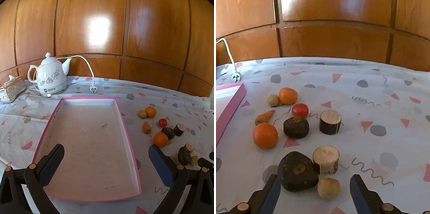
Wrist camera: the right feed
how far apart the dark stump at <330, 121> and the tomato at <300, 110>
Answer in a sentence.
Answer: The tomato at <300, 110> lies at a distance from the dark stump at <330, 121> of about 6.5 cm.
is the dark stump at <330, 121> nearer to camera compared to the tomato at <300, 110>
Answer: Yes
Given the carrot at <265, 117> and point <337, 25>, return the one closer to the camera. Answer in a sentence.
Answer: Between the carrot at <265, 117> and point <337, 25>, the one closer to the camera is the carrot at <265, 117>.
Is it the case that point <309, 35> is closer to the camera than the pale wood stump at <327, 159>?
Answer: No
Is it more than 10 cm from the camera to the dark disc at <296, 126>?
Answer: Yes
